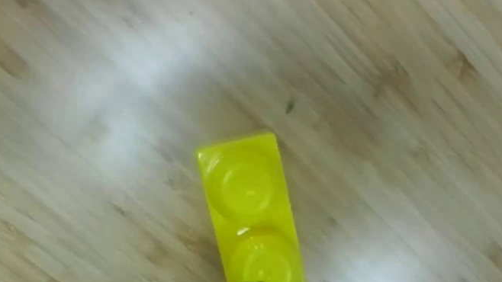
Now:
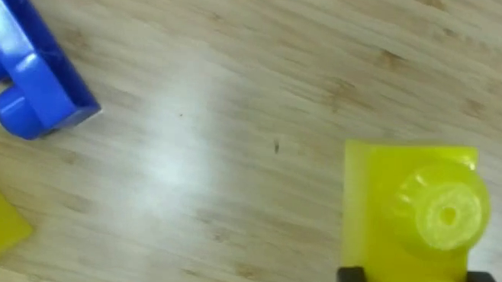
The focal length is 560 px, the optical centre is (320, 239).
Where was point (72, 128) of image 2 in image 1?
out of view
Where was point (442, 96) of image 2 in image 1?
[499, 135]
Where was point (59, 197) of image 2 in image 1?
out of view
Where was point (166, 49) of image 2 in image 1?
out of view
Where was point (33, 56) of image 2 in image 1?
out of view
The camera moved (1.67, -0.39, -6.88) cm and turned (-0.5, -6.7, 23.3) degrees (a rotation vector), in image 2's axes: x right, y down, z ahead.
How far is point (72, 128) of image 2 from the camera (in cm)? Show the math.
Same point in image 1: out of view, so can't triangulate
Depth ~ 29.5 cm
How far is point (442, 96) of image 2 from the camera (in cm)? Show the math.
Same point in image 1: (499, 135)
Lens distortion: small
With the camera's turn undone = (499, 135) rotated by (0.5, 6.7, -23.3) degrees = (513, 47)
Disparity in x = 513 - 442 = 71 px
Pixels from centre = 513 - 320 = 193 px
Depth = (focal length * move right - pixels from centre * move ahead) / disparity = (560 * 1.67 - 193 * (-6.88)) / 71 = (935.2 - (-1327.84)) / 71 = 2263.04 / 71 = 31.9 cm
